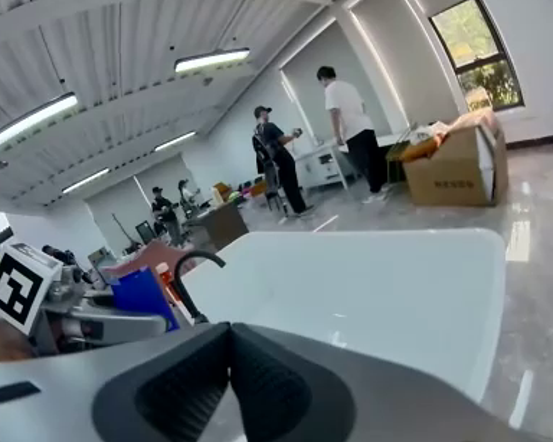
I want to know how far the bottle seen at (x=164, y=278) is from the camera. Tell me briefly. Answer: About 3.3 ft from the camera.
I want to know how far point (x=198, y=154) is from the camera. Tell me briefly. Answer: About 17.8 ft from the camera.
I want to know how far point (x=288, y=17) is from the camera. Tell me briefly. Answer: About 9.0 ft from the camera.
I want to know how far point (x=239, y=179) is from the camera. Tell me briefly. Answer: About 17.9 ft from the camera.
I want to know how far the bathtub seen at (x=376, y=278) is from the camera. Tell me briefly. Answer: About 3.0 ft from the camera.
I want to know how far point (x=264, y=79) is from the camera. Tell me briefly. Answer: About 13.5 ft from the camera.
